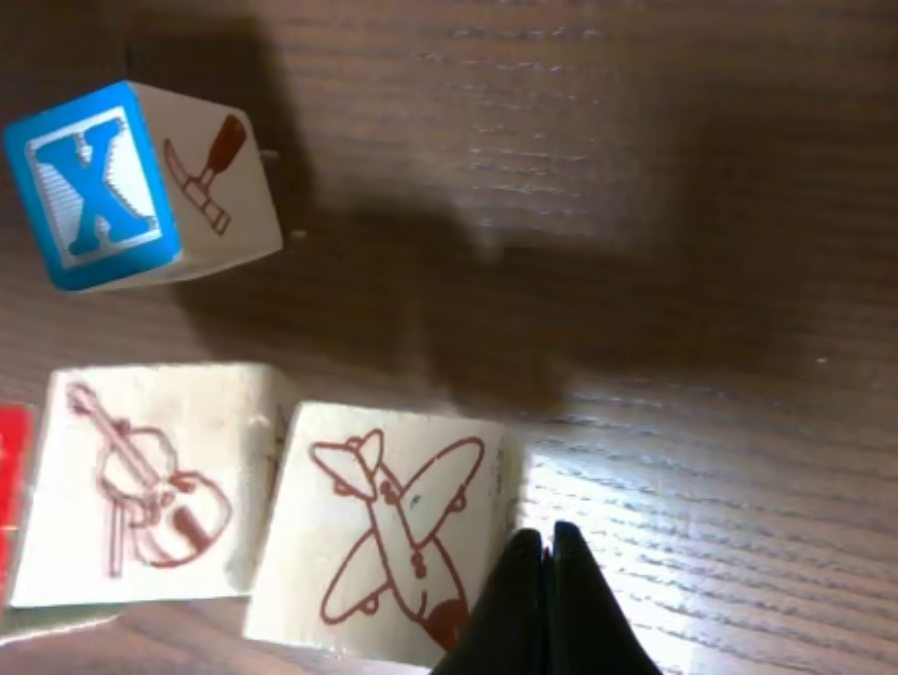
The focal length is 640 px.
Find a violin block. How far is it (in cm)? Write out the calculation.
Pixel: (163, 434)
Edge pixels: (34, 487), (273, 482)
Span in the image = sqrt((273 - 34)**2 + (487 - 482)**2) = 239 px
Actual span ~ 3.1 cm
Distance from the camera = focal length * actual span / span in the image = 640 * 3.1 / 239 = 8.3 cm
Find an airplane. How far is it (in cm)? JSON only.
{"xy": [399, 562], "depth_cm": 8.1}
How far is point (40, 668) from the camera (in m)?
0.174
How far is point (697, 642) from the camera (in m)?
0.130
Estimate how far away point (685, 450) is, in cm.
12.3
